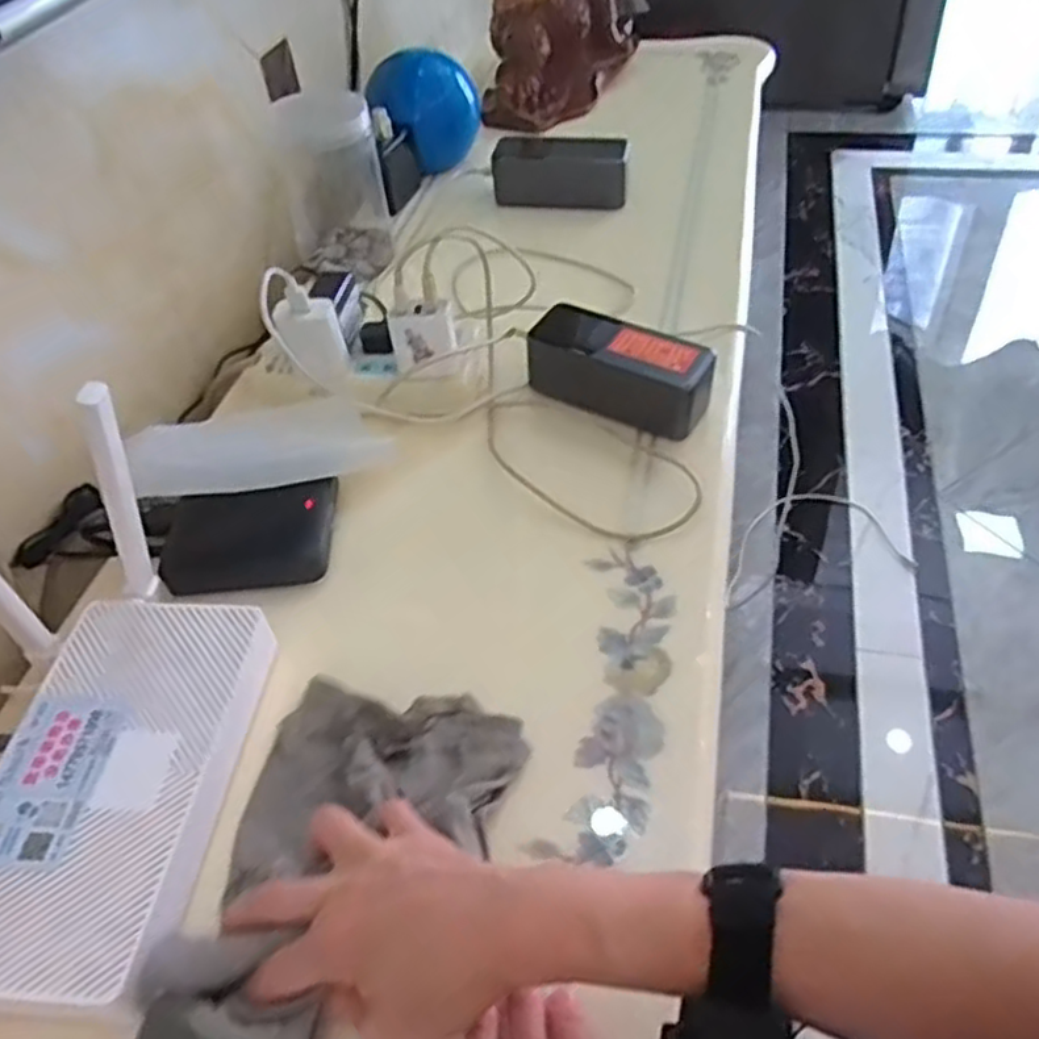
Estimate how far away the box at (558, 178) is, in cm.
86.9
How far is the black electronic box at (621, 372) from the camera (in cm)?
63.3
